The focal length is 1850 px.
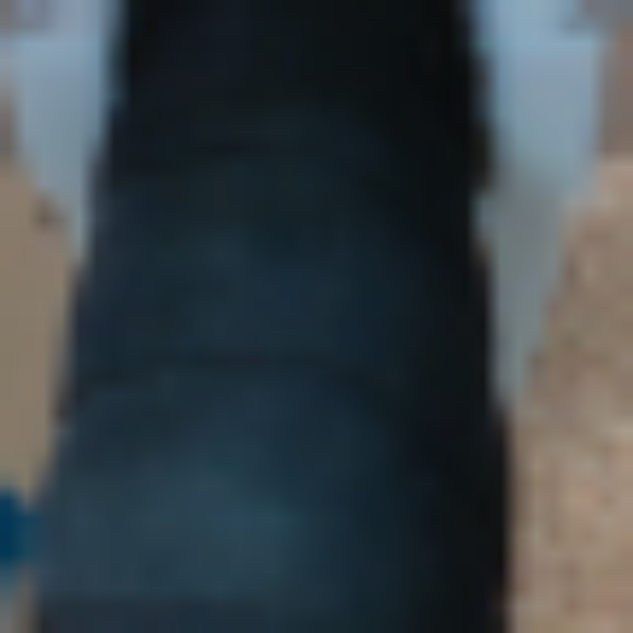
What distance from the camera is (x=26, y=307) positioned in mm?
197

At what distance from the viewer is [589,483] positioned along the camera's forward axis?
0.295 metres

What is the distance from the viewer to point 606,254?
1.054ft

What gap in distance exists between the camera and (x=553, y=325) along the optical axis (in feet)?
1.042

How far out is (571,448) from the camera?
30.1cm

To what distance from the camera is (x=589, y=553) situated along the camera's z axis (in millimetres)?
287

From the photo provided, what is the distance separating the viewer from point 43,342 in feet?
0.649

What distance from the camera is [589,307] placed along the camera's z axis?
1.037ft

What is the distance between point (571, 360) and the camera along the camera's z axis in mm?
311
